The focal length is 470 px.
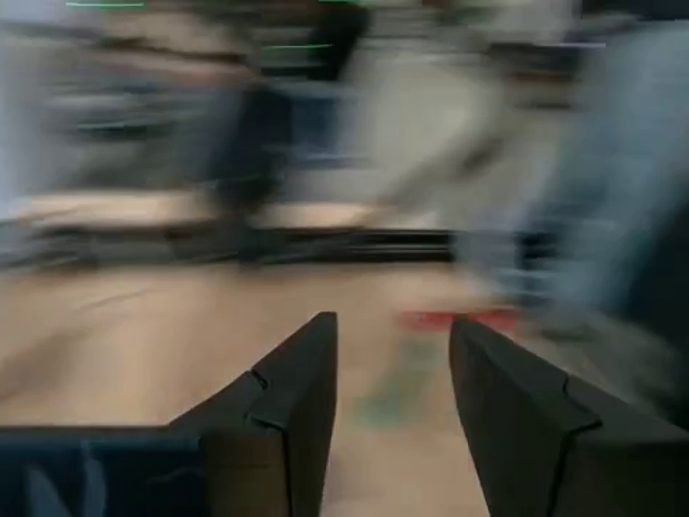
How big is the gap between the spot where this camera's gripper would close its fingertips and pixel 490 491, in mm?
37

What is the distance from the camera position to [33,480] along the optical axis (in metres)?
0.035

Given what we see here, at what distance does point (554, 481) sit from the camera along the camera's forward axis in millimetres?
62

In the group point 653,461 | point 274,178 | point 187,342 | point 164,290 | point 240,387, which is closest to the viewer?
point 653,461

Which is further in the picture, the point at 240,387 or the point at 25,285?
the point at 25,285

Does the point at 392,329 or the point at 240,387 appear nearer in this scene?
the point at 240,387

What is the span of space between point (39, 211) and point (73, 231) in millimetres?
62

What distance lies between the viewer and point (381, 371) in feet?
1.780

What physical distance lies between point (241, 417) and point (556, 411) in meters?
0.043

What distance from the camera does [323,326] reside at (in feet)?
0.317

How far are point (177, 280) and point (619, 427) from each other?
22.84 inches

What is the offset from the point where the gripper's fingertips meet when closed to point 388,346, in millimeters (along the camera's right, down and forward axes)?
(42, 91, 473)

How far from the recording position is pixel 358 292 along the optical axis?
667 mm

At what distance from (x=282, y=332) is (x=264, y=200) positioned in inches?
7.15

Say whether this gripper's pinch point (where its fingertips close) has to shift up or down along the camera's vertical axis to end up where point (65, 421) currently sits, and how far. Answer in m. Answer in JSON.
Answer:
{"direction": "down", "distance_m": 0.117}

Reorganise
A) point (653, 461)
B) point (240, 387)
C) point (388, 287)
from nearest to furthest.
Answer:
point (653, 461) < point (240, 387) < point (388, 287)

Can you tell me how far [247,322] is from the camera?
554 millimetres

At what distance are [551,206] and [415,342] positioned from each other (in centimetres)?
38.2

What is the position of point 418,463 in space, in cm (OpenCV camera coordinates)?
(7.2, 19.9, 44.7)

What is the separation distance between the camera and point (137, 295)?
0.544 metres

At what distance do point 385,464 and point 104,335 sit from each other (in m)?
0.312

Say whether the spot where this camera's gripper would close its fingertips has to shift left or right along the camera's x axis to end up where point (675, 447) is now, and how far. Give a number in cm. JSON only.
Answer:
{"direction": "right", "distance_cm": 1.8}

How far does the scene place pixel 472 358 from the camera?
0.089 metres

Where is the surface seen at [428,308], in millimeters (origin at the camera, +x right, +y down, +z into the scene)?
(123, 73, 677)

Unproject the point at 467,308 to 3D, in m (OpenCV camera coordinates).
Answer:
(0.187, 0.076, 0.704)

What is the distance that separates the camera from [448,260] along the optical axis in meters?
0.800

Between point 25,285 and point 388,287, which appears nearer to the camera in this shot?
point 25,285
